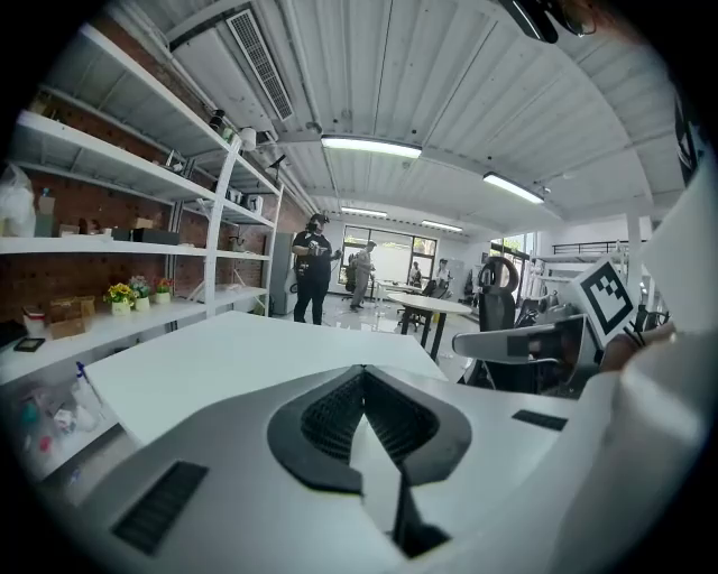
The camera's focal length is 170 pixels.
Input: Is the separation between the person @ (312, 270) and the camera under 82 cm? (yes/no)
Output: no
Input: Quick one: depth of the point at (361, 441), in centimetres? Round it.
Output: 20 cm from the camera.
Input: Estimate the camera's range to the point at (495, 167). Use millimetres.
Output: Depth: 1869 mm.
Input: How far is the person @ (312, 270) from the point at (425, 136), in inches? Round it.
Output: Roughly 91 in.
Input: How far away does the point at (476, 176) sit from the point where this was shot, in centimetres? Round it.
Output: 198 cm, roughly.
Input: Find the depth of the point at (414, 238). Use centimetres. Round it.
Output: The depth is 491 cm.
